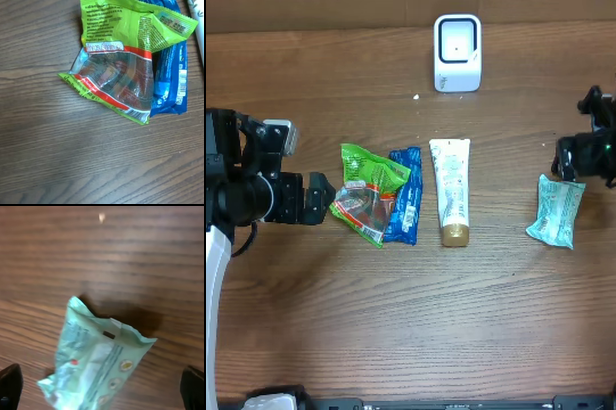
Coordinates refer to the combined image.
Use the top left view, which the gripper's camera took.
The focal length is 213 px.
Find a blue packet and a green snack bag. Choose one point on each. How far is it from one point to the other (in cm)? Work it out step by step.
Blue packet: at (170, 67), depth ≈ 27.8 cm
Green snack bag: at (127, 67), depth ≈ 27.2 cm
Gap in the image plane ≈ 5.7 cm
Depth gap = 27.8 − 27.2 = 0.6 cm
Total distance = √(gap in the image plane² + depth gap²) = √(5.7² + 0.6²) = 5.7 cm
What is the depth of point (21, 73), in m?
0.281
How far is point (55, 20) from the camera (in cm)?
29.1
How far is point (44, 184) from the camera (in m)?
0.281
